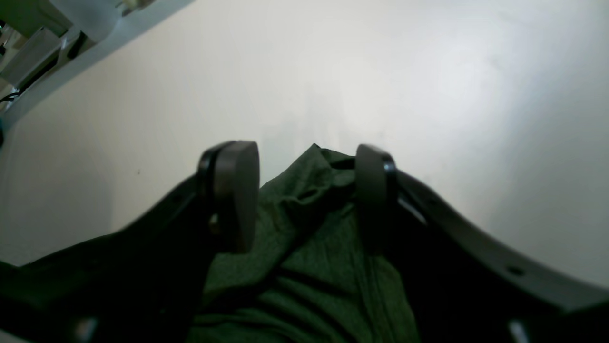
**The spot at pixel x=387, y=105 from the spot at pixel x=393, y=115, distance? I need it in mm. Reply in plain English.**
Roughly 14mm in a straight line.

**Depth comparison between the spot at pixel x=136, y=214 and the spot at pixel x=387, y=105: which is farther? Reply in plain English.**
The spot at pixel x=136, y=214 is deeper.

**I need the actual distance from the spot at pixel x=348, y=45 to the spot at pixel x=136, y=214, not the on-screen one. I need it in mm. Reply in plain English.**
roughly 327mm

**Could you estimate how far the spot at pixel x=393, y=115 is from the camera? I need it in mm. Reply in plain English.**
The spot at pixel x=393, y=115 sits about 251mm away.

**what is distance of the spot at pixel x=580, y=142 to the camera
I need it in mm. Reply in plain English.**
About 189mm from the camera.

**I'd like the distance from the camera to the spot at pixel x=346, y=100. I need it in mm. Reply in plain English.**
About 276mm from the camera.

